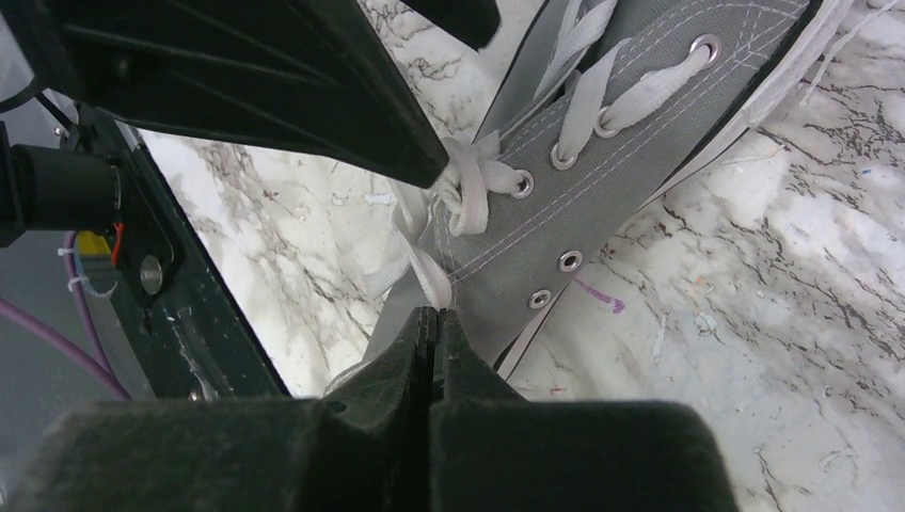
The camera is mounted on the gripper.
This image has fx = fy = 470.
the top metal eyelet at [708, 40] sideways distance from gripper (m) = right by 0.077
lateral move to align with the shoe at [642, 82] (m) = right by 0.060
